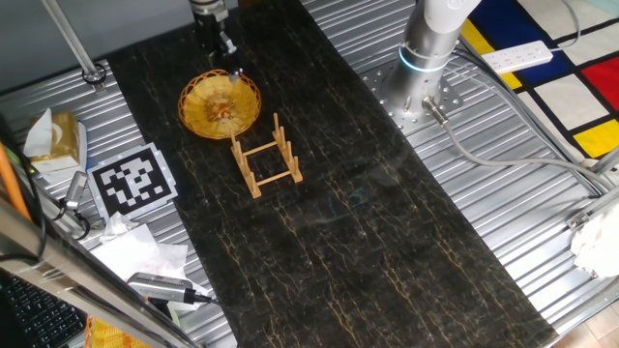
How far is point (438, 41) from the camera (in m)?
0.990
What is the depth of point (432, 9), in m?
0.908
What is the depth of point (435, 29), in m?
0.961
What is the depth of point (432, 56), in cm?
103.2
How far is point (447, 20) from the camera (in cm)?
93.5
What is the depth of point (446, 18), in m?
0.929
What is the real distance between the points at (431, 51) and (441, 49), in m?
0.022
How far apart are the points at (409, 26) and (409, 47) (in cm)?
5.0
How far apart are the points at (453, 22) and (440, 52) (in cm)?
9.1
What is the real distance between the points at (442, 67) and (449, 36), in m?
0.110
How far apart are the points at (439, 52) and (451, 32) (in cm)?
6.1
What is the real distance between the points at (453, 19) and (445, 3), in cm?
5.5
